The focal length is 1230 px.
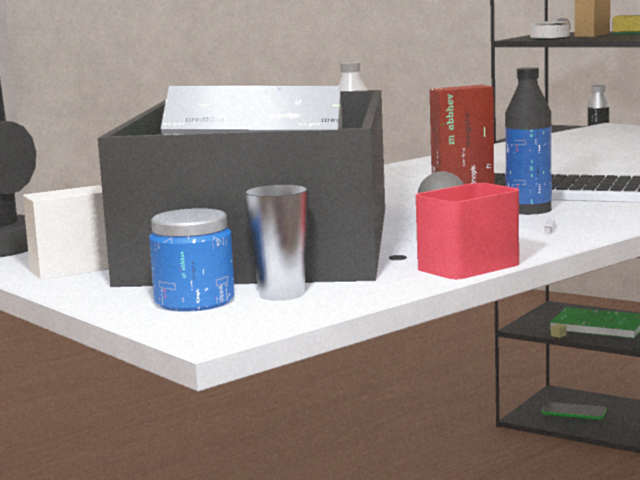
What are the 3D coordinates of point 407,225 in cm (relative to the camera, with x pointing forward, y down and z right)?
(163.3, -1.9, 11.7)

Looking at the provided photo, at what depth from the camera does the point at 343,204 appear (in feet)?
4.399

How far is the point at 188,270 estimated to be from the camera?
1255 mm

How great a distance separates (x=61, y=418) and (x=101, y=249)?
173.1 cm

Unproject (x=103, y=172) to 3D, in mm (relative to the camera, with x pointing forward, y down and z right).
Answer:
(1354, -75, -239)

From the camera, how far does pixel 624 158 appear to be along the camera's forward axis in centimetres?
207.6

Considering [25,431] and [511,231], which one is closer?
[511,231]

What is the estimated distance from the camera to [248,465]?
2743 mm

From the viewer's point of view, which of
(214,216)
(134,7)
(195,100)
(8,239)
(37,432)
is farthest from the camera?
(134,7)

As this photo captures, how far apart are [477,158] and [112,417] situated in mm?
1656

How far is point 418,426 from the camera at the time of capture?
2925mm

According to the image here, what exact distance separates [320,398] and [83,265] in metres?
1.756

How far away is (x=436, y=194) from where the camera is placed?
1.401 metres

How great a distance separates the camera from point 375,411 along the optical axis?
3035mm

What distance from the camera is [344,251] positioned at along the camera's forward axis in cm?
135.3

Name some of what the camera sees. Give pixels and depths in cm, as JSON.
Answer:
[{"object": "bottle", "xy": [529, 144], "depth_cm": 164.3}, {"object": "bin", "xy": [467, 230], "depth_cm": 134.1}]

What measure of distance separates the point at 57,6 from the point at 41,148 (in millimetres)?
621

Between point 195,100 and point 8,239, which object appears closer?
point 195,100
